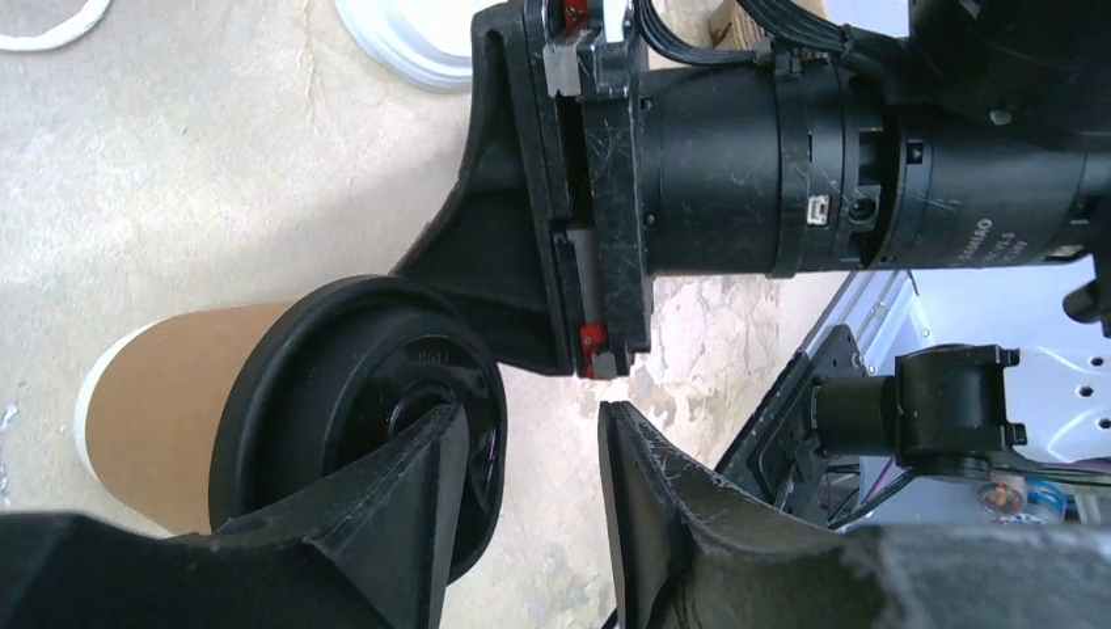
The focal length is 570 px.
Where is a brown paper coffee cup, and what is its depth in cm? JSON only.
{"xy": [172, 395], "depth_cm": 14.3}
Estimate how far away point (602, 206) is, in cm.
13.0
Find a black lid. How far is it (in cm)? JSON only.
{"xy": [326, 379], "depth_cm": 12.2}
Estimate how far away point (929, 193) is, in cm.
12.6
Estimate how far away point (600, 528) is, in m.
0.319
